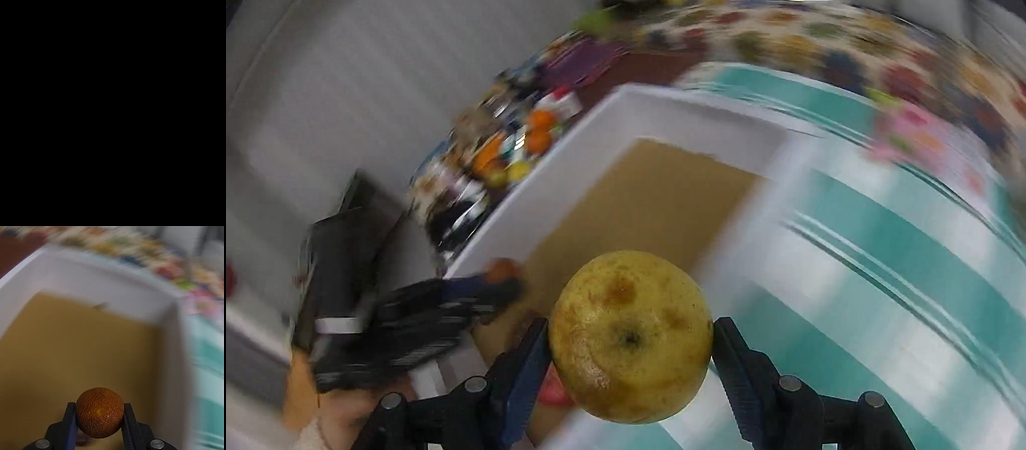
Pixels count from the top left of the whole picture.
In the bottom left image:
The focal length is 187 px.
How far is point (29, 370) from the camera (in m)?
0.279
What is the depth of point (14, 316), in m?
0.316
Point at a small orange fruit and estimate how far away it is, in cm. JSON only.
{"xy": [99, 413], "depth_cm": 10.6}
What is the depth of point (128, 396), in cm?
29.2
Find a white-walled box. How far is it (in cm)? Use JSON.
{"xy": [52, 278], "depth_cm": 36.3}
